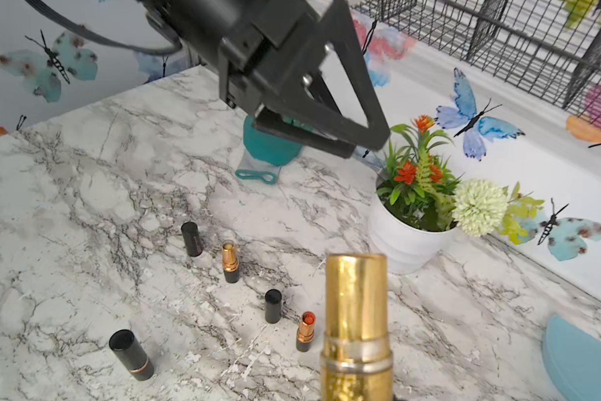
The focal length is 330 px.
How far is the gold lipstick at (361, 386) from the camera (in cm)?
8.2
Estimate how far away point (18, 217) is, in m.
0.433
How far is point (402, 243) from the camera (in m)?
0.427
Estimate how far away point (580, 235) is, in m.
0.536
